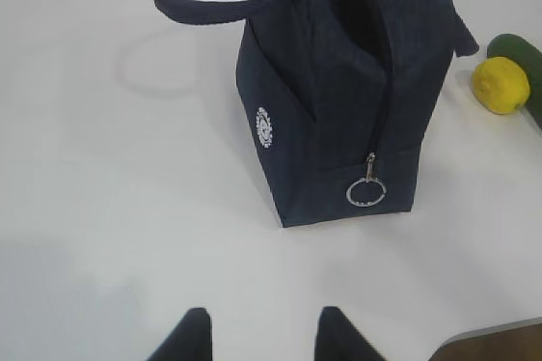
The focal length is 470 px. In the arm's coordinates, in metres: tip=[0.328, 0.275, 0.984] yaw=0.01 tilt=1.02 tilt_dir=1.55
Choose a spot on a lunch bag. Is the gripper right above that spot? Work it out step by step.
Lunch bag: at (332, 107)
Spot straight below the gripper: below the image
Offset right in the image ~ 0.052 m
Offset up in the image ~ 0.204 m
Image right, in the arm's axes = (cos(yaw), sin(yaw)) = (cos(0.01), sin(0.01)) = (1.000, 0.010)
Image up, in the arm's axes = (-sin(yaw), cos(yaw)) = (-0.010, 1.000)
Move = offset right * image right + offset up * image up = 0.052 * (1.000, 0.010) + 0.204 * (-0.010, 1.000) = (0.050, 0.205) m
New position = tip + move = (0.328, 0.275) + (0.050, 0.205) = (0.378, 0.480) m
Length of the move = sqrt(0.050**2 + 0.205**2) = 0.211 m
Lined up (within 0.02 m)? 0.211 >= 0.02, so no
